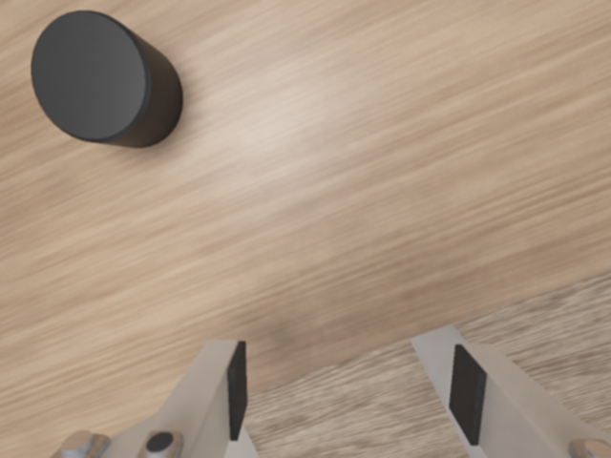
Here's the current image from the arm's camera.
Range to the cylinder seen at (104,82)? Use a full sentence.
Answer:
Along the camera's viewing axis, the cylinder seen at (104,82) is 9.6 cm out.
Camera-to-surface at (350,201) range? Use a full sentence.
Answer:
The estimated depth of the surface at (350,201) from the camera is 12.3 cm.
How far away does the surface at (481,35) sit from the point where this was shot? Use a full sentence.
Answer:
The distance between the lens and the surface at (481,35) is 11.1 cm.
Check whether the distance from the camera to the surface at (580,138) is below 20 cm.
Answer:
Yes.
Estimate how far from the lens the surface at (119,203) is. Use a full sentence.
Answer:
The picture puts the surface at (119,203) at a depth of 12.9 cm.
What is the depth value of the surface at (260,318)? Use a full sentence.
Answer:
From the viewpoint of this photo, the surface at (260,318) is 13.4 cm away.
Report the depth value at the surface at (102,278). Use a full sentence.
Answer:
The range from the camera to the surface at (102,278) is 13.5 cm.
Estimate the real-world distance between the cylinder seen at (104,82) and the surface at (260,318). Use a full sentence.
Answer:
The cylinder seen at (104,82) and the surface at (260,318) are 10.0 cm apart.
